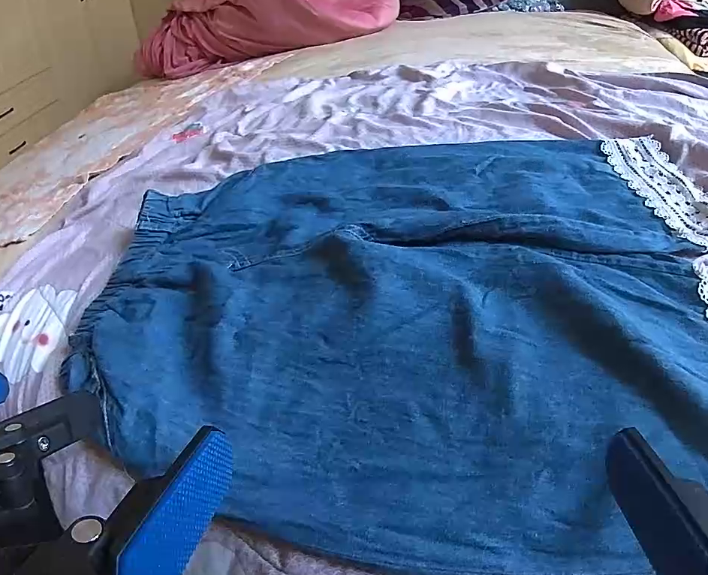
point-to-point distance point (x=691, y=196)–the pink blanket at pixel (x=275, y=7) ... 51.7 in
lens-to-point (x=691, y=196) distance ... 12.1 in
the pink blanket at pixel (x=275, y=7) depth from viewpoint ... 47.9 in
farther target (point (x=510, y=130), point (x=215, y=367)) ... Point (x=510, y=130)
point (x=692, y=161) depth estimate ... 13.9 in
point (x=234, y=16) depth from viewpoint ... 51.6 in
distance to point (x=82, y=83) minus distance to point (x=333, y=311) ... 77.4 in
